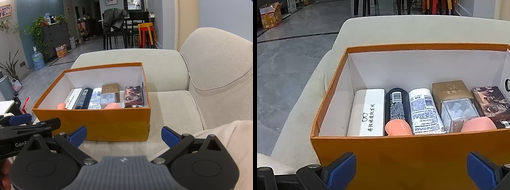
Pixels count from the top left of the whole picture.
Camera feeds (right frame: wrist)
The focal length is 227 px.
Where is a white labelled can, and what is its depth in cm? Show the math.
Location: (425, 111)
Edge pixels: (410, 113), (436, 110)
Apparent span = √((436 - 410)² + (113 - 110)²) = 26 px
Real span ≈ 4.6 cm
Depth = focal length × real span / apparent span = 227 × 4.6 / 26 = 40.2 cm
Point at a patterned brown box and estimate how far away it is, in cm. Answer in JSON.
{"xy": [494, 103], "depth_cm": 40.3}
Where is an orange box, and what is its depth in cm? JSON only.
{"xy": [425, 166], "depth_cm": 24.4}
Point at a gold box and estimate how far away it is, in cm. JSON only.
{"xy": [451, 89], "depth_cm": 40.0}
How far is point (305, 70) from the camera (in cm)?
159.9
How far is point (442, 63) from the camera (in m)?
0.414
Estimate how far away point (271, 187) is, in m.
0.071
